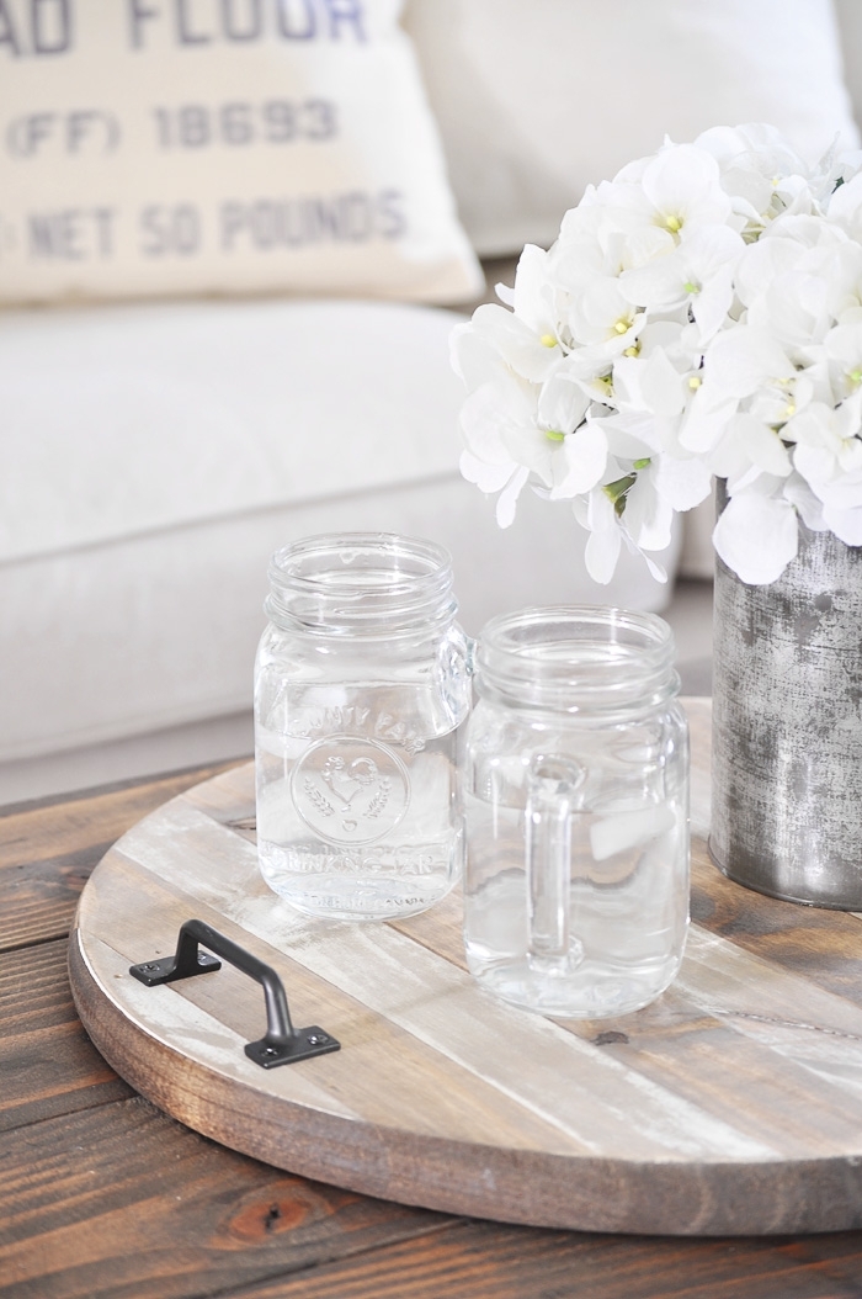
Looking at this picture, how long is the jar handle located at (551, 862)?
7 centimetres
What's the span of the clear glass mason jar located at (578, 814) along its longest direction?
13 centimetres
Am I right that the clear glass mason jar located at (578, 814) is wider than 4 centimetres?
yes
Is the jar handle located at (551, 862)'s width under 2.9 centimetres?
yes
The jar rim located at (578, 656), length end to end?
7 centimetres
